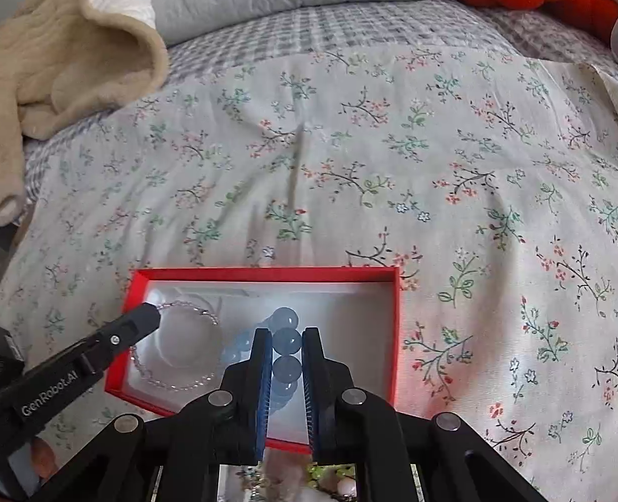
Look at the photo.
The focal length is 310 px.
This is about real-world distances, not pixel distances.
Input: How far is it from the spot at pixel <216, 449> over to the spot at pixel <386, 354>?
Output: About 4.0 in, straight-line.
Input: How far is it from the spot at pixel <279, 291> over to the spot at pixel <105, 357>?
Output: About 4.1 in, straight-line.
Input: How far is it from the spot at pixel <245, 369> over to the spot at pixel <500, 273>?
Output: About 7.3 in, straight-line.
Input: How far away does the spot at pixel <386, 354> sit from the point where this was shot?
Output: Estimated at 5.6 in.
